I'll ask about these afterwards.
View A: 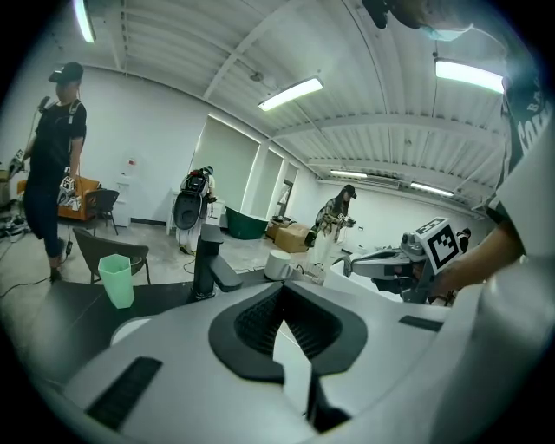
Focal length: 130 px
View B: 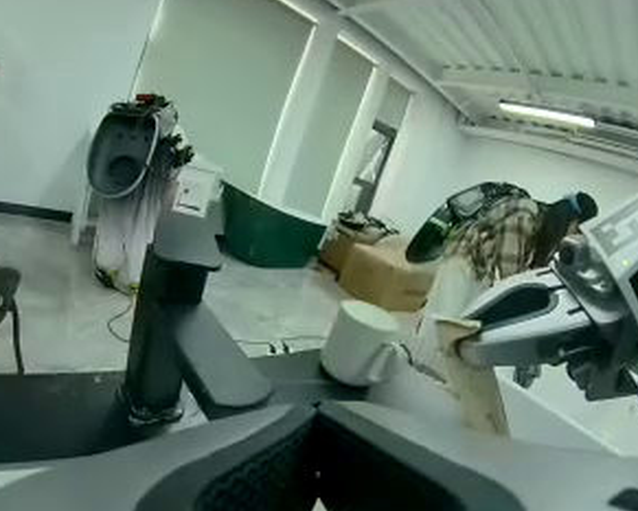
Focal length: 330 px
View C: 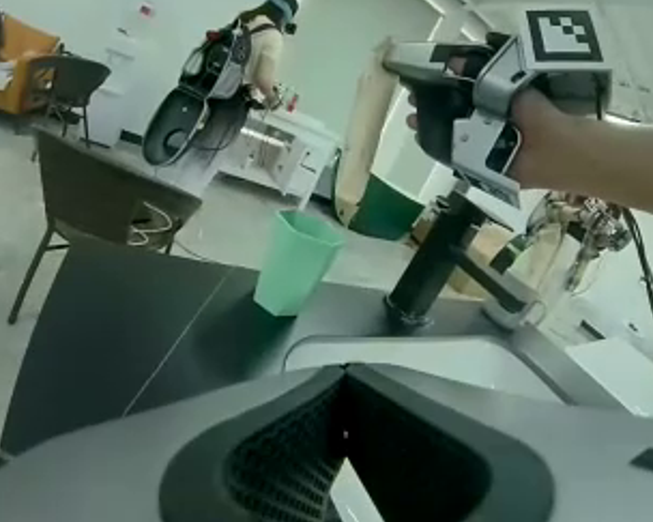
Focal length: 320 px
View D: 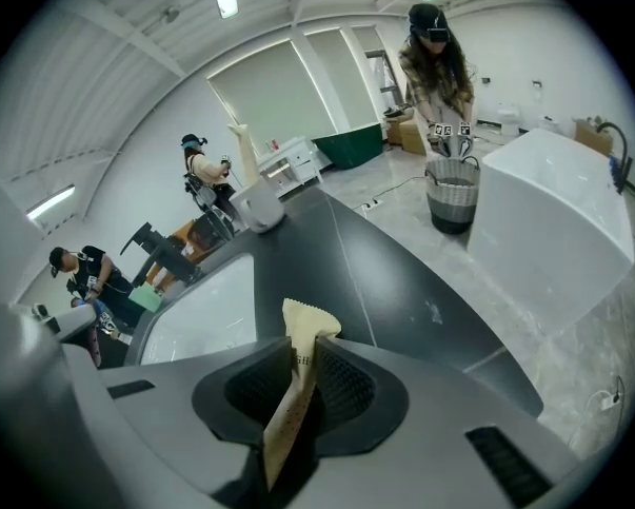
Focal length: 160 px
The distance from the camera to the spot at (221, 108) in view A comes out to 2.1 m.
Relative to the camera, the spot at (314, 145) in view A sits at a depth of 3.3 m.
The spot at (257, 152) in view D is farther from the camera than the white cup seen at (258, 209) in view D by 2.1 m.
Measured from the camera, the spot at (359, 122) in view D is 2.6 m away.
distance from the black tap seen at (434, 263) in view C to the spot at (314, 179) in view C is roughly 2.5 m
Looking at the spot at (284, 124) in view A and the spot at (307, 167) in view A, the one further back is the spot at (307, 167) in view A.
